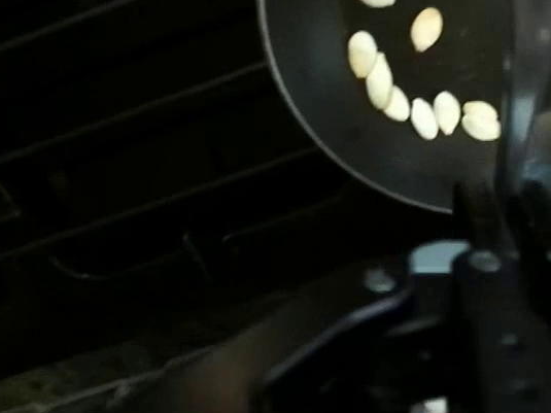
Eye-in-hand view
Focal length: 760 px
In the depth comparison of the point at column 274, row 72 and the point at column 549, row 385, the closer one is the point at column 549, row 385.
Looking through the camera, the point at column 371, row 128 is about 0.342 metres away.
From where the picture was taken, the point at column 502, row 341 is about 0.097 metres away.
